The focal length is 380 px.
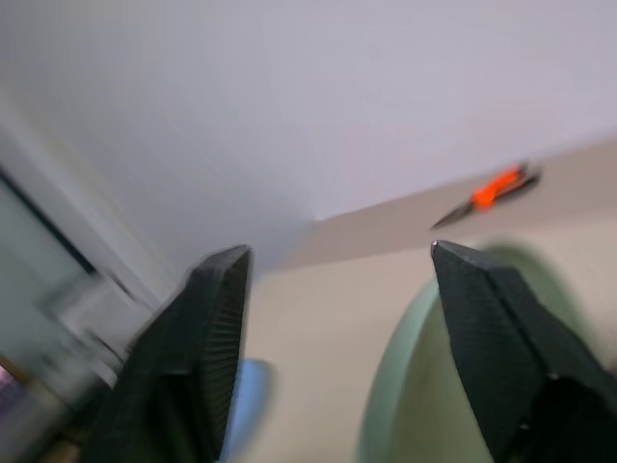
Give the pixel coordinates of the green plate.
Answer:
[406, 385]

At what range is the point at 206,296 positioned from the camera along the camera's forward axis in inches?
2.76

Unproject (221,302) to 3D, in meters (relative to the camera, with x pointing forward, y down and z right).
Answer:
(0.072, 0.013, -0.016)

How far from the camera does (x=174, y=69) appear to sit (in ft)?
2.747

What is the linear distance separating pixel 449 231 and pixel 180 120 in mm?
696

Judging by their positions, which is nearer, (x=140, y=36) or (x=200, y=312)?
(x=200, y=312)

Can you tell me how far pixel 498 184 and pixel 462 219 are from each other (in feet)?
0.239

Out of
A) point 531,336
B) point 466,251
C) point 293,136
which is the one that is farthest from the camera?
point 293,136

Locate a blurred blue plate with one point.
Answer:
(253, 391)

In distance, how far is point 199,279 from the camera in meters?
0.075

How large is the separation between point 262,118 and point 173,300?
781 mm

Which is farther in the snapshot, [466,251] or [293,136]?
[293,136]

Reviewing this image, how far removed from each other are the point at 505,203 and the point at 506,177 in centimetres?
5.4

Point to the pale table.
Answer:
(318, 328)

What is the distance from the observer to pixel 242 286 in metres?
0.089

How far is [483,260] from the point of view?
80 millimetres

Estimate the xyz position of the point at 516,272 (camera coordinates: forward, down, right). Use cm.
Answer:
(7.6, 0.8, 4.3)

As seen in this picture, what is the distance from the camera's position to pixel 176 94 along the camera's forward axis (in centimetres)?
87.7

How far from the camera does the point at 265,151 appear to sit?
854 millimetres

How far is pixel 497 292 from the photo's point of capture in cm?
7.0
